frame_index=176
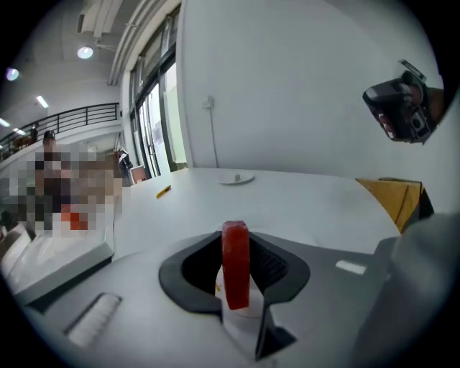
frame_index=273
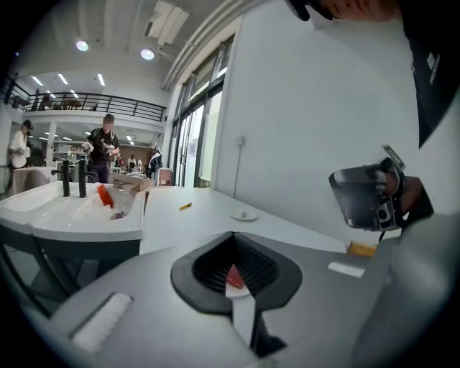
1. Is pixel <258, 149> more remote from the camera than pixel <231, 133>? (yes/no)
no
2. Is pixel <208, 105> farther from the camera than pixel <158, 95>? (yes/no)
no
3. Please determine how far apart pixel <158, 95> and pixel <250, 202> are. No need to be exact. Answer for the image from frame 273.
209 inches
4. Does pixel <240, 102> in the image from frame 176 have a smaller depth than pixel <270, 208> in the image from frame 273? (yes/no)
yes
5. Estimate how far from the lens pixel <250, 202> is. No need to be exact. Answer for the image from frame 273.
34 inches
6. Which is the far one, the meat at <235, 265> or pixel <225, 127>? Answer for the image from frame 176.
pixel <225, 127>
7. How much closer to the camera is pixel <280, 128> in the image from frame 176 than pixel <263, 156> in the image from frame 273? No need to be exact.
10 inches
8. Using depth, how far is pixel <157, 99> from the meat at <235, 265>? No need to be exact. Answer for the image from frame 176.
109 inches
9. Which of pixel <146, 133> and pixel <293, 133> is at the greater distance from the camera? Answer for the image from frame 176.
pixel <146, 133>
